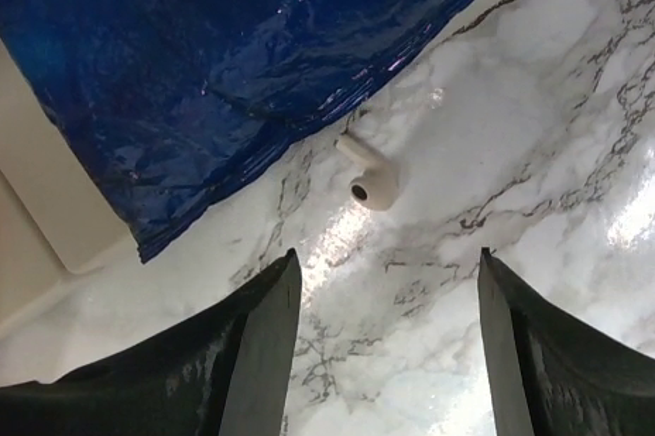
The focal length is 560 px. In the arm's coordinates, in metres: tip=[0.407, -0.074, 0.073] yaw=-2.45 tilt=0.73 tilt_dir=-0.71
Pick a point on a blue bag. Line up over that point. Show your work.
Blue bag: pixel (195, 10)
Where the gripper would land: (418, 226)
Offset right in the picture ≈ -0.045 m
Offset up in the picture ≈ 0.067 m
Picture right, in the arm's axes = (cos(yaw), sin(yaw)) = (cos(-2.45), sin(-2.45)) = (-0.770, -0.638)
Picture up, in the arm's axes = (-sin(yaw), cos(yaw)) = (0.638, -0.770)
Move = offset right * picture right + offset up * picture up = -0.045 * (-0.770, -0.638) + 0.067 * (0.638, -0.770) = (0.077, -0.023) m
New position = tip + move = (0.407, -0.074) + (0.077, -0.023) = (0.484, -0.097) m
Distance to move = sqrt(0.077^2 + (-0.023)^2) = 0.080 m
Lined up already (within 0.02 m)? 0.080 >= 0.02, so no
